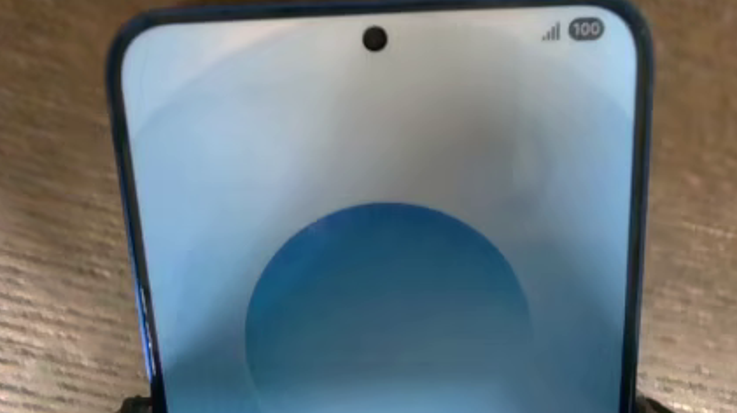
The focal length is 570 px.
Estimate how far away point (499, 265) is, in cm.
7.9
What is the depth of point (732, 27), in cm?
8.7
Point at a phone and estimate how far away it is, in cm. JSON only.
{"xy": [384, 151], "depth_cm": 7.4}
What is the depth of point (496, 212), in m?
0.076
